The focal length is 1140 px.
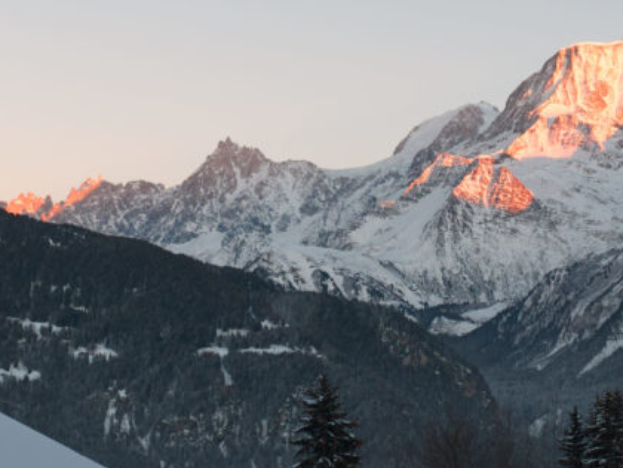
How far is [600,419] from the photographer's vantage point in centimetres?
5641

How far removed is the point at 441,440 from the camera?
216 feet

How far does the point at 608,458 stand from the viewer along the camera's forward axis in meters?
55.0

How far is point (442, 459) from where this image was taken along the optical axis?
52.8 metres

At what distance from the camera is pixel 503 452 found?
5870cm

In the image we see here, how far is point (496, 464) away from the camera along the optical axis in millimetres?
62332

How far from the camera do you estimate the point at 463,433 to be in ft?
215
